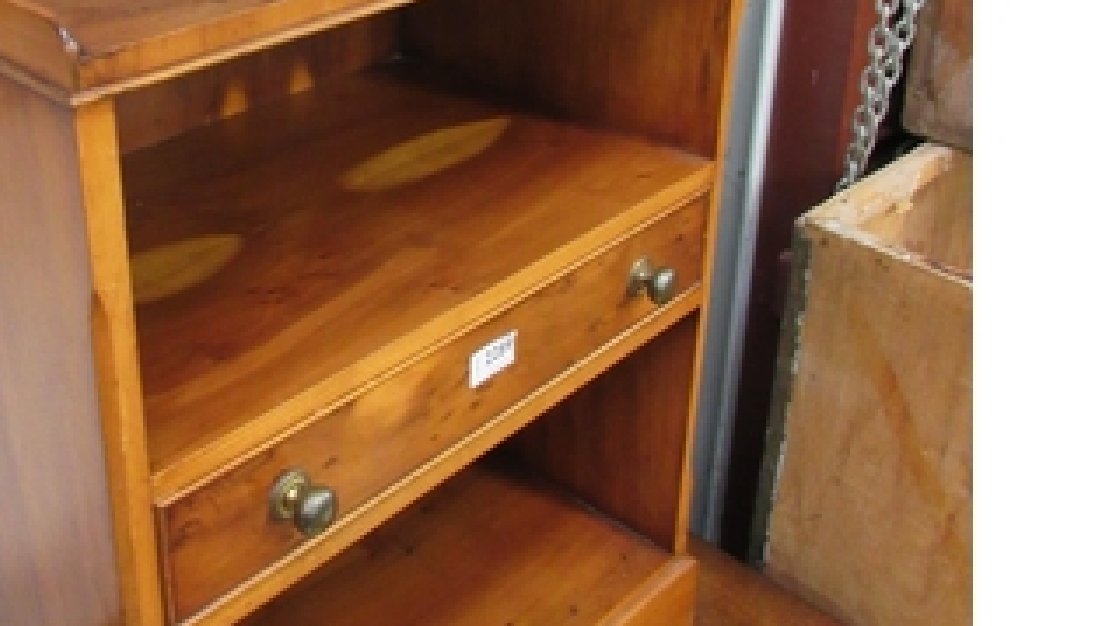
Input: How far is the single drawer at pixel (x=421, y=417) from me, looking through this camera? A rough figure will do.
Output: Close to 993mm.
